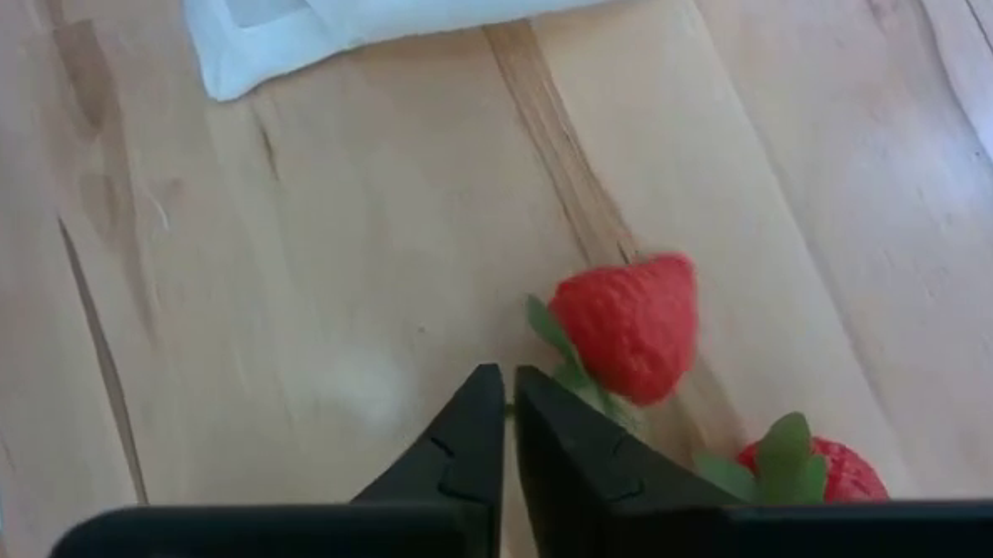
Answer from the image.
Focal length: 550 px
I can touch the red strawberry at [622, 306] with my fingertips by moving 2 cm to the right, 1 cm up and 1 cm forward.
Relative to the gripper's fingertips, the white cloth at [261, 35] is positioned 6 cm to the left, 7 cm up and 5 cm forward.
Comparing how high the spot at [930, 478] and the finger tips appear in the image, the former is lower.
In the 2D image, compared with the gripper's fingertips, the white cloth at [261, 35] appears higher.
